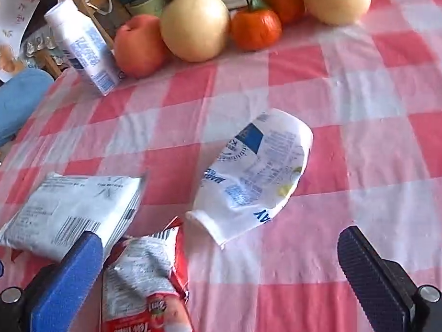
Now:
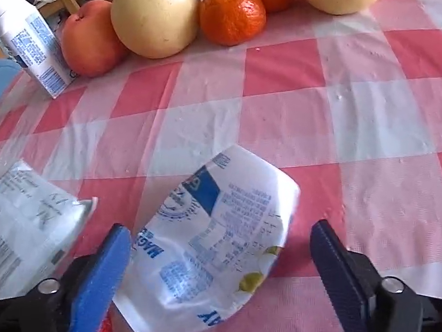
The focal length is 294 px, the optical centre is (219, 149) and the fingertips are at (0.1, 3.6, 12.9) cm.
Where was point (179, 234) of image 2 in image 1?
[235, 168]
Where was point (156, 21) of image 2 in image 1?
[199, 32]
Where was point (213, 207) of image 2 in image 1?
[259, 146]
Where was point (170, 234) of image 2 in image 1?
[228, 170]
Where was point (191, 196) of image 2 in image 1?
[242, 143]
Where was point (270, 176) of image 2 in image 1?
[294, 123]
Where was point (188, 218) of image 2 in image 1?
[241, 157]
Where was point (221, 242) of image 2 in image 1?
[264, 169]
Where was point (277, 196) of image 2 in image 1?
[300, 134]
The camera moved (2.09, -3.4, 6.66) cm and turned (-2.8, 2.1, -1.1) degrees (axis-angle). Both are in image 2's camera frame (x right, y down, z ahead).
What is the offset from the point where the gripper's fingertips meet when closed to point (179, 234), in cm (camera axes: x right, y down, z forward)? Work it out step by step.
Same point in image 1: (235, 168)
Lens distortion: small
Corrected for the turn = (235, 168) rotated by (2.8, -2.1, 1.1) degrees = (224, 154)
Parallax in y = 154 - 234 = -80 px
Pixels from centre = 154 - 149 = 5 px
Depth = (focal length × move down - pixels from centre × move ahead) / parallax = (294 × (-3.4) - 5 × 6.66) / (-80) = (-999.6 - 33.3) / (-80) = -1032.9 / (-80) = 12.9 cm
Right of the camera = (x - centre x) × depth / focal length = (179 - 219) × 12.9 / 294 = -1.8 cm
Down from the camera = (y - centre y) × depth / focal length = (234 - 149) × 12.9 / 294 = 3.7 cm
Offset = (right, down, depth) - fingertips = (-1.8, 3.7, 12.9) - (0.1, 3.6, 12.9) = (-1.9, 0.1, 0.0) cm
Between the fingers? yes
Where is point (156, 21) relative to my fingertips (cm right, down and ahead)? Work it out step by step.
Same point in image 1: (199, 32)
Lens distortion: too large to triangulate
Estimated depth ≈ 21.2 cm
Right of the camera ≈ -4.9 cm
Down from the camera ≈ -10.1 cm
Offset = (right, down, depth) - fingertips = (-4.9, -10.1, 21.2) - (0.1, 3.6, 12.9) = (-5.0, -13.7, 8.3) cm
Between the fingers? no
